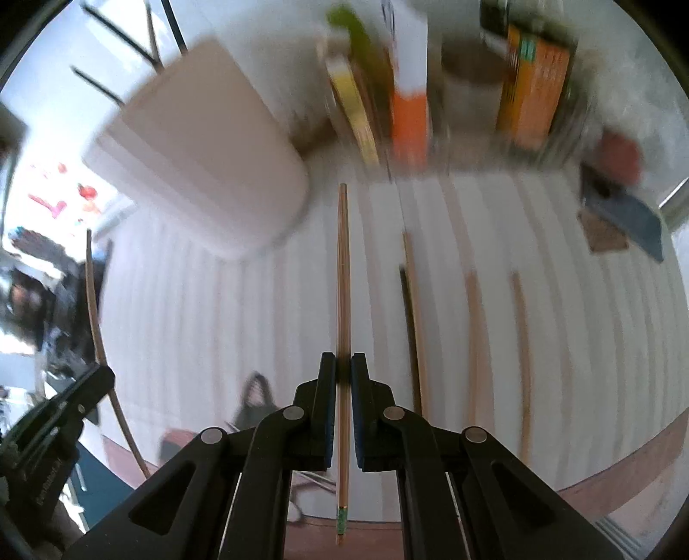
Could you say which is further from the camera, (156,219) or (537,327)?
(156,219)

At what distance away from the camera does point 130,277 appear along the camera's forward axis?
392mm

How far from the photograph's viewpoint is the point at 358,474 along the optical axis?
20.5 cm

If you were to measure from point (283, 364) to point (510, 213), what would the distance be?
0.288 meters

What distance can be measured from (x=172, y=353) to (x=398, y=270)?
31.9 cm

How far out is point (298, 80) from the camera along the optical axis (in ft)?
0.848

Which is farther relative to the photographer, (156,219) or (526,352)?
(156,219)

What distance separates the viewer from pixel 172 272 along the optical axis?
1.144 feet

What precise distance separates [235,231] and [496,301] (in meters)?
0.273

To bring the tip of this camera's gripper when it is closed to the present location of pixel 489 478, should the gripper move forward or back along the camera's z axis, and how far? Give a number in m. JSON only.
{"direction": "back", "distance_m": 0.086}

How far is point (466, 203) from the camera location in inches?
9.88

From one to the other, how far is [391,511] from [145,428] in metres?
0.381

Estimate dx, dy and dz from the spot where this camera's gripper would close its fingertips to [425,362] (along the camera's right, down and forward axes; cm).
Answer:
(7.0, 2.7, 9.1)

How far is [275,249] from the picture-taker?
11.82 inches

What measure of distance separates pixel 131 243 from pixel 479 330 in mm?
638

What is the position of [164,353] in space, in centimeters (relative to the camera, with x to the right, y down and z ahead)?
(-26.4, 9.2, 31.1)

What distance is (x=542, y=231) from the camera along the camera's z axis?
21.8cm

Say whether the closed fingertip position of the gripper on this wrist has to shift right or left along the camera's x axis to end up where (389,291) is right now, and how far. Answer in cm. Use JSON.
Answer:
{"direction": "right", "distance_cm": 4.1}

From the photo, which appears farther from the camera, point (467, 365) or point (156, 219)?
point (156, 219)

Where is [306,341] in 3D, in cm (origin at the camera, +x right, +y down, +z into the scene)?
(-3.9, 5.0, 25.7)

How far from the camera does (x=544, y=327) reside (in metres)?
0.195

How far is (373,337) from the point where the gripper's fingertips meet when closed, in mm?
114

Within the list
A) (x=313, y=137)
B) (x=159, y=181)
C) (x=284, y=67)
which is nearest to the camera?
(x=159, y=181)

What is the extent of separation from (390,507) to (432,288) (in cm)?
21.8

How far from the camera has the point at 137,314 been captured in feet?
1.164

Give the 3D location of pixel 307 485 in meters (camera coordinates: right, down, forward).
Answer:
(-0.039, 0.199, 0.214)

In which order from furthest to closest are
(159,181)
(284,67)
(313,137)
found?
1. (313,137)
2. (284,67)
3. (159,181)
